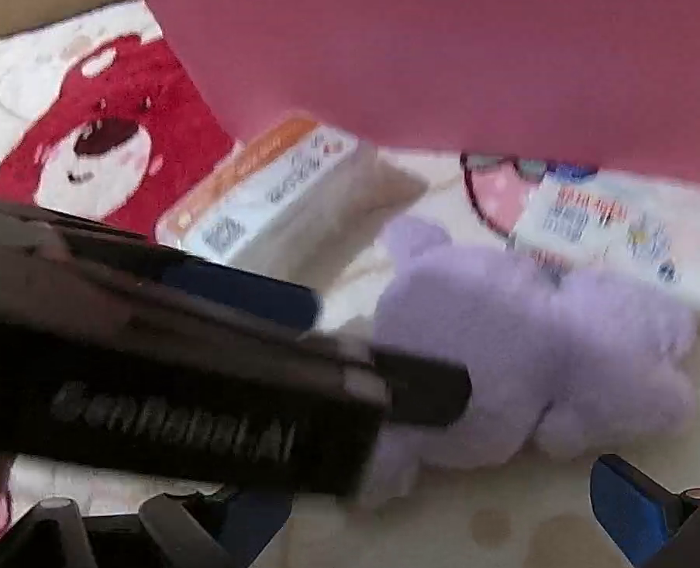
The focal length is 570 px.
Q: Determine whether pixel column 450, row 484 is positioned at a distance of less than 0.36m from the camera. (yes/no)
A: yes
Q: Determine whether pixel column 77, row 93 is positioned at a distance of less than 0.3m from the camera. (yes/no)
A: no
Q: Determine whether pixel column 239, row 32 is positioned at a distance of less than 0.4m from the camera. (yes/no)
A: yes
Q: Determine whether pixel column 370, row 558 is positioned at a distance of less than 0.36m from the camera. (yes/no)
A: yes
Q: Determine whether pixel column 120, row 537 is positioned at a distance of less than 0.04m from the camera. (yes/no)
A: no
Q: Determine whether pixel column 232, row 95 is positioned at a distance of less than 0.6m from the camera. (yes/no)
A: yes
